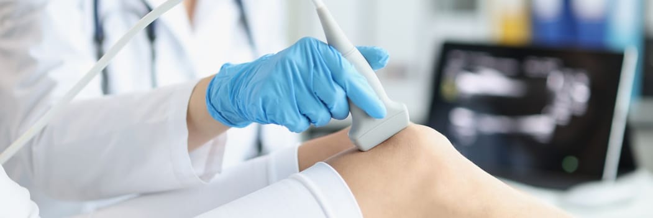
What depth would a depth sensor at the camera report for the blue latex glove? Tell me briefly. -> 0.857 metres.
will need to grip the blue latex glove, how wide is it
Answer in a sentence. -> It's about 0.081 metres across.
